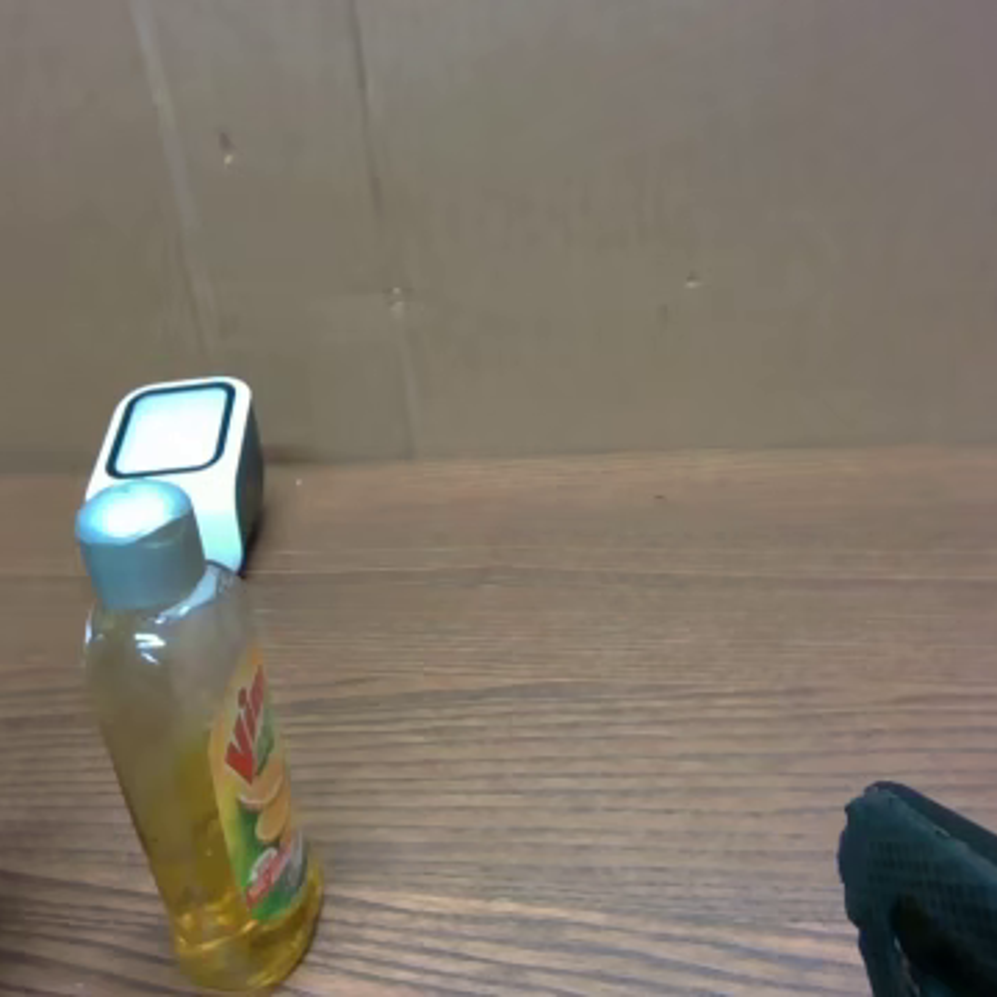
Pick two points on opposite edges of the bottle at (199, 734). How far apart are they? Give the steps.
Real size ≈ 4.5 cm
Endpoints: (111, 758), (271, 715)
Size in the image = √((271 − 111)² + (758 − 715)²) = 166 px
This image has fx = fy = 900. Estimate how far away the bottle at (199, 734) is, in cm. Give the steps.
Depth = focal length × real size ÷ size in the image = 900 × 4.5 ÷ 166 = 24.4 cm
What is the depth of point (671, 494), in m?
0.554
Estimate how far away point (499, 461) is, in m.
0.636
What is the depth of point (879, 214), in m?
0.524
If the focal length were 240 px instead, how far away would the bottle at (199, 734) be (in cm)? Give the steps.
Depth = focal length × real size ÷ size in the image = 240 × 4.5 ÷ 166 = 6.5 cm
